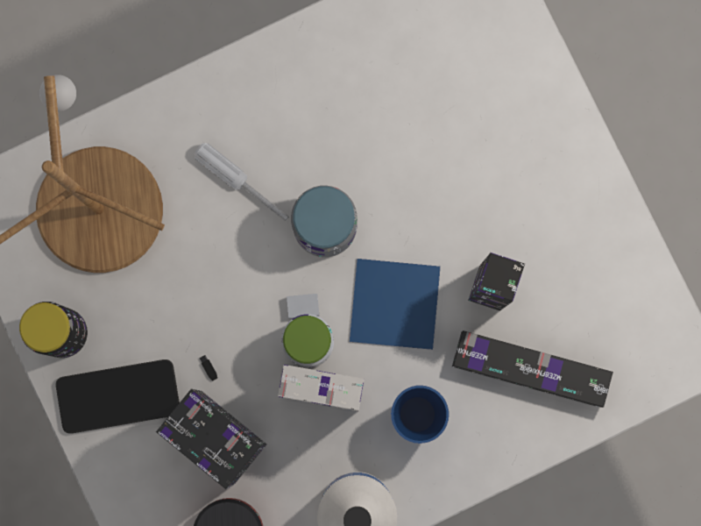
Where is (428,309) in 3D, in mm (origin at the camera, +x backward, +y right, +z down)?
(-2408, 96, 56)

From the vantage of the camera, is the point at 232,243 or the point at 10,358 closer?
the point at 232,243

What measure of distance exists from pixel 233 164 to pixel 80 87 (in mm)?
752

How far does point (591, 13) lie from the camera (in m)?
3.102

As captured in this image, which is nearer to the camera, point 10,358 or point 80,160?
point 80,160

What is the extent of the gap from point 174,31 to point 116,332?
2.702ft

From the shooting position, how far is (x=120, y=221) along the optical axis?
2.407 meters

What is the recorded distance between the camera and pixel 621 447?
9.998ft

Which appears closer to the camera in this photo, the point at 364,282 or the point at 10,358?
the point at 364,282

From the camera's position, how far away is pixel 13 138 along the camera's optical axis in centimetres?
308.7

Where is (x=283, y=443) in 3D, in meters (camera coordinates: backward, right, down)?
(-2.399, -0.082, 0.220)

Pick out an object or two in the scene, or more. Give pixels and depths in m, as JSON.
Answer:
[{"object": "jar", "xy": [53, 330], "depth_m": 2.258}, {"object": "tile", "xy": [394, 303], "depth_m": 2.408}]

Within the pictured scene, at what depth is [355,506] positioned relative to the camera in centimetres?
210.0

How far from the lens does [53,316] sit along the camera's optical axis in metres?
2.259

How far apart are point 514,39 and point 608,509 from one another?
0.914m

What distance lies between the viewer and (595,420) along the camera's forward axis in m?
2.401

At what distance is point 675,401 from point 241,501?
542mm

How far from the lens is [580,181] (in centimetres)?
242.4
